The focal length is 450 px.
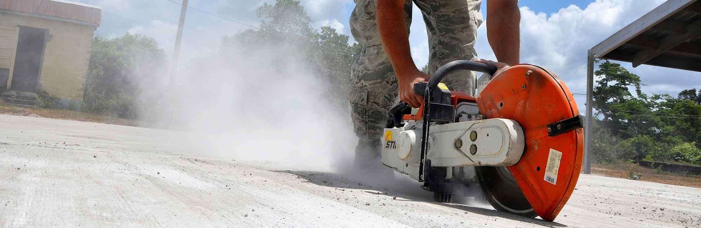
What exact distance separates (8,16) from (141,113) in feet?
18.2

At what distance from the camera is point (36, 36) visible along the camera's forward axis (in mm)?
18391

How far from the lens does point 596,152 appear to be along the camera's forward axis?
22984 millimetres

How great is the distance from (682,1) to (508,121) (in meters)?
6.77

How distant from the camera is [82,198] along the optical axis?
1.20 metres

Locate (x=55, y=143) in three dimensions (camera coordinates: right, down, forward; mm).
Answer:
(-2138, 217, 3283)

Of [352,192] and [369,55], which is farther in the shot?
[369,55]

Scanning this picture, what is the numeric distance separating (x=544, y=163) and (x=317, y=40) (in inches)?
1012

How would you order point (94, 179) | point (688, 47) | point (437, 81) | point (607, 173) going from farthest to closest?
point (607, 173) > point (688, 47) > point (437, 81) > point (94, 179)

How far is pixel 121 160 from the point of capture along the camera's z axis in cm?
237

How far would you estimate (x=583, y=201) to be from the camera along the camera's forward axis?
247 cm

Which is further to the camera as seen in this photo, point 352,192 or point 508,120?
point 352,192

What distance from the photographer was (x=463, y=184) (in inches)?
81.4

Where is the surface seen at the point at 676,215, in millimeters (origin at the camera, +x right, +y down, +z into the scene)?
(1587, 493, 2201)

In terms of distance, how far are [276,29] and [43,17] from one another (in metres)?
12.5

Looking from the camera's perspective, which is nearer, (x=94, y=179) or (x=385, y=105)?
(x=94, y=179)

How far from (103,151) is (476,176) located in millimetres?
2418

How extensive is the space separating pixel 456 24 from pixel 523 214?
167 centimetres

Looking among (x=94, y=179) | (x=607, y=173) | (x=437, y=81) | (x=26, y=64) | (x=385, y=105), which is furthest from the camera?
(x=26, y=64)

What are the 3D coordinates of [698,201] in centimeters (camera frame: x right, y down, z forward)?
(255, 64, 332)

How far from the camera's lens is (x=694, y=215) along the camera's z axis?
90.1 inches

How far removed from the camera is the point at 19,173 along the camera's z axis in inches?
61.9

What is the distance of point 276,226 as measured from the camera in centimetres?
106
